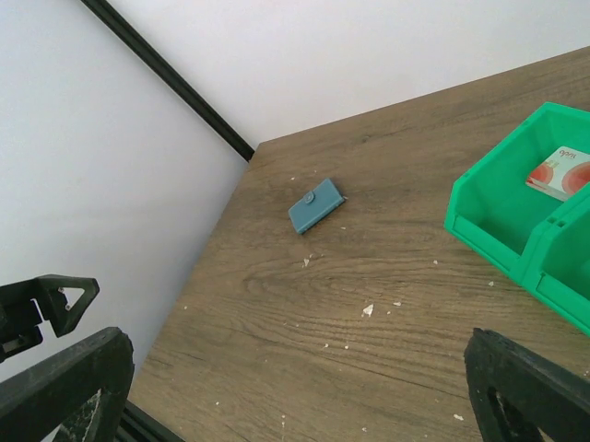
Point (529, 196) — depth in metres? Reply in plain English. Point (529, 196) sits about 0.443 metres away.
Point (434, 413) — depth in metres? Reply in plain English. Point (434, 413) sits about 0.377 metres away.
Point (543, 308) — depth in metres? Reply in plain English. Point (543, 308) sits about 0.370 metres away.
Point (470, 96) — depth in metres? Reply in plain English. Point (470, 96) sits about 0.613 metres away.
Point (140, 189) — depth in metres? Reply in plain English. Point (140, 189) sits about 0.843 metres away.
Point (112, 189) — depth in metres? Reply in plain English. Point (112, 189) sits about 0.797 metres away.
Depth estimate for point (561, 250), please. [metres] Reply in plain English. Close to 0.337 metres.
Estimate the true distance between point (529, 196) and point (543, 308). [metres] Reply in plain English. roughly 0.145 metres
